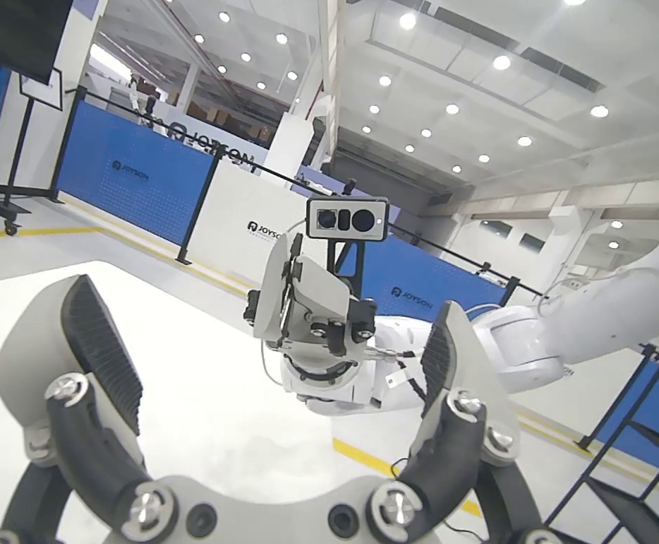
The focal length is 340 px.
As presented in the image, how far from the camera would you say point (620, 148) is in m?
4.323

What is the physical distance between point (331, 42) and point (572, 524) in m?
5.024

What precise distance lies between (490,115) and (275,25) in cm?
316.8

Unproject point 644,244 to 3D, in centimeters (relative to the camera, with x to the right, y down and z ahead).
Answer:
(441.4, -37.9, 509.0)

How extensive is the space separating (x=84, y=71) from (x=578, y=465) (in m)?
5.908

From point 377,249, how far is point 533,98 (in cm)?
282.3

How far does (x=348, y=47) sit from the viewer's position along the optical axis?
181.66 inches

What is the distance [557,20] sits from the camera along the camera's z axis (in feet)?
10.060

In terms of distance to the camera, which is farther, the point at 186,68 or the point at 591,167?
the point at 186,68

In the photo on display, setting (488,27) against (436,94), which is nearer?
(488,27)

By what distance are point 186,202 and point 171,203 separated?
0.532 ft

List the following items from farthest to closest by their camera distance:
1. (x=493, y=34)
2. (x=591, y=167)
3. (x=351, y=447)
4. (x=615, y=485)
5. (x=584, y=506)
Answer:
(x=591, y=167)
(x=493, y=34)
(x=615, y=485)
(x=584, y=506)
(x=351, y=447)

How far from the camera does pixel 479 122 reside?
202.72 inches

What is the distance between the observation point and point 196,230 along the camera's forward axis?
10.613ft

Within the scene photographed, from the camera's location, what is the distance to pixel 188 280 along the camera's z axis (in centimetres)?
288.0

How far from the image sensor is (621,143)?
13.957 ft

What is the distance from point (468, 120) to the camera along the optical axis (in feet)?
17.081

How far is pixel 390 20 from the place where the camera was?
3972 mm

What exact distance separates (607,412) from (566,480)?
1538 mm

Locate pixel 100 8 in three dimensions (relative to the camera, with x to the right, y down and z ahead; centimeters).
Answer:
(-204.0, -239.9, 272.5)

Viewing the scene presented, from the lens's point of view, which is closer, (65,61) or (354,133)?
(65,61)

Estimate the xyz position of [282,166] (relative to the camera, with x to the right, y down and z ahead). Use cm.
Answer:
(-67.3, -151.7, 485.9)

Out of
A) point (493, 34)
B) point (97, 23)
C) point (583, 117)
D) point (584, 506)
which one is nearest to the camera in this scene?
point (584, 506)
